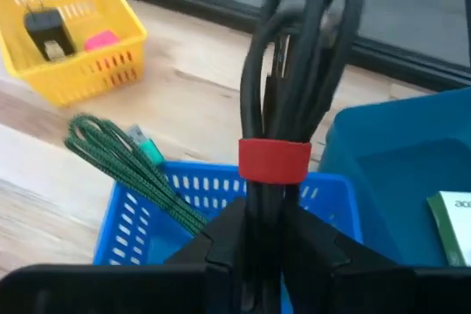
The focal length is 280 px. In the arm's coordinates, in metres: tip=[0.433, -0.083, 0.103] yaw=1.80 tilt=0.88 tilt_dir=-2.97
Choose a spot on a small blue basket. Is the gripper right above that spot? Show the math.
Small blue basket: at (215, 200)
Going straight down, the gripper lands at: (261, 207)
Gap right in the picture ≈ -0.019 m
Gap up in the picture ≈ 0.040 m
Picture right, in the arm's axes = (cos(yaw), sin(yaw)) = (cos(1.80), sin(1.80)) = (-0.227, 0.974)
Picture up, in the arm's axes = (-sin(yaw), cos(yaw)) = (-0.974, -0.227)
Move = gap right · picture right + gap up · picture up = -0.019 · (-0.227, 0.974) + 0.040 · (-0.974, -0.227) = (-0.035, -0.028) m
New position = tip + move = (0.433, -0.083) + (-0.035, -0.028) = (0.398, -0.111) m
Length of the move = √((-0.035)² + (-0.028)²) = 0.045 m
Lined up (within 0.02 m)? 0.045 ≥ 0.02, so no
